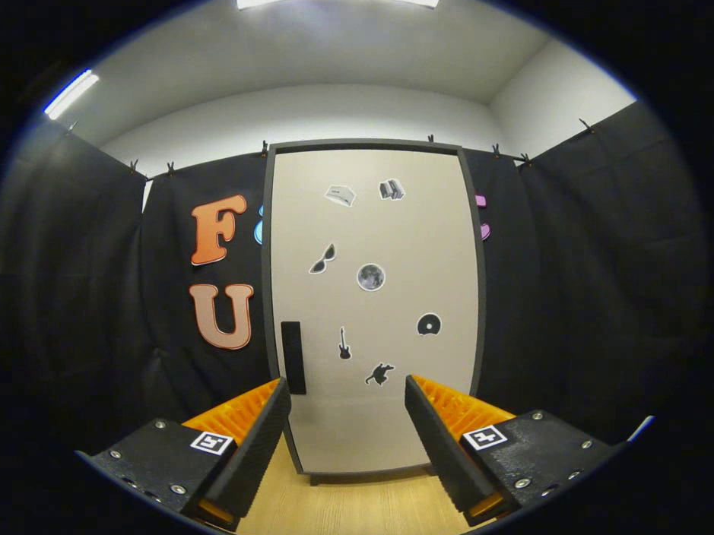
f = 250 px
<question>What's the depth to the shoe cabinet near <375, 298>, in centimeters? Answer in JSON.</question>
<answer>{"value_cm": 45.0}</answer>
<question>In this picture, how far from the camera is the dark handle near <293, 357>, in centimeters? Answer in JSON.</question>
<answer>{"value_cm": 42.3}</answer>
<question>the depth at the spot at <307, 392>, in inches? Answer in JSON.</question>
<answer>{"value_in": 16.8}</answer>
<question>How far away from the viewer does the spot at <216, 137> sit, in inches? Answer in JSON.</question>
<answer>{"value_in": 53.6}</answer>
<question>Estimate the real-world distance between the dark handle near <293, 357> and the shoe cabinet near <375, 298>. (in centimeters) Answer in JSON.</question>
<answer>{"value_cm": 19.9}</answer>
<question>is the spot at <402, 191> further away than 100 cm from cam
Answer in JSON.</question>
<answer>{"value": false}</answer>
